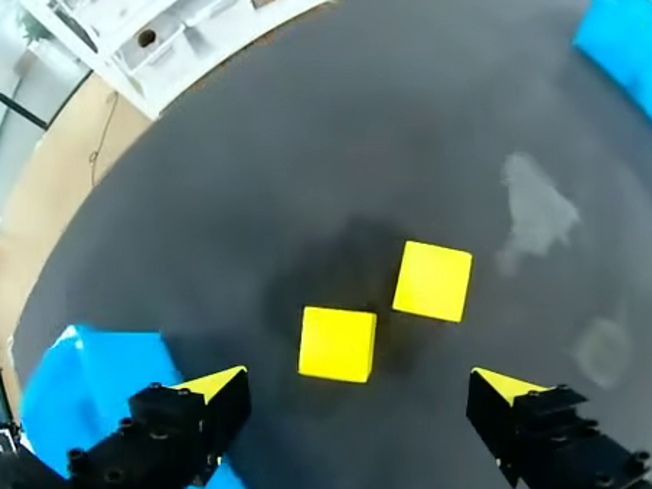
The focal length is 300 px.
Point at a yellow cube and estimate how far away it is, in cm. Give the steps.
Location: (434, 273)
Edges: (426, 315), (440, 247)
Apparent span = √((440 − 426)² + (315 − 247)²) = 69 px
Actual span ≈ 3.0 cm
Distance = focal length × actual span / apparent span = 300 × 3.0 / 69 = 13.0 cm
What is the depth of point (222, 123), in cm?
19.4
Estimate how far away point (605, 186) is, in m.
0.15
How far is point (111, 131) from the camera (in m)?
1.19
